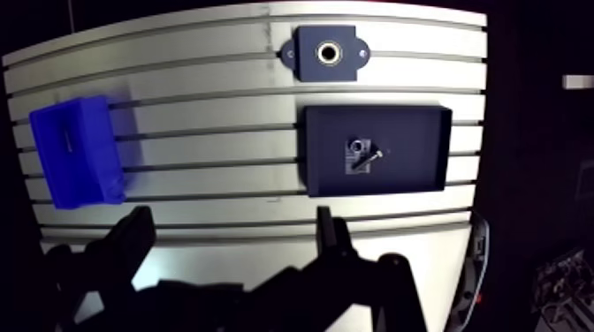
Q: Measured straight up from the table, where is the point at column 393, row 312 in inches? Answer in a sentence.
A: Relative to the table, the height of the point at column 393, row 312 is 15.4 inches.
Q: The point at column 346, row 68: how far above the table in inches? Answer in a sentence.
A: The point at column 346, row 68 is 1.0 inches above the table.
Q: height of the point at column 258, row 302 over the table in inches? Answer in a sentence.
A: Measured up from the table, the point at column 258, row 302 is at 15.4 inches.
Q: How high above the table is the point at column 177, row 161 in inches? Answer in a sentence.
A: Measured up from the table, the point at column 177, row 161 is at 0.0 inches.
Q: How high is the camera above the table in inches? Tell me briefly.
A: The camera is 18.2 inches above the table.
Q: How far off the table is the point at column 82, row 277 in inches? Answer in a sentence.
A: Measured up from the table, the point at column 82, row 277 is at 14.3 inches.
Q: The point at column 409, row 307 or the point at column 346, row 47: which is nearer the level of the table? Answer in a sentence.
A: Of the point at column 409, row 307 and the point at column 346, row 47, the point at column 346, row 47 is lower.
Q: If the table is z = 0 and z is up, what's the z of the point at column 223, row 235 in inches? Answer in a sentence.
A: Measured up from the table, the point at column 223, row 235 is at 0.0 inches.
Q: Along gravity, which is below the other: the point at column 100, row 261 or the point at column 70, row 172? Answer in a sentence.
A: Of the point at column 100, row 261 and the point at column 70, row 172, the point at column 70, row 172 is lower.
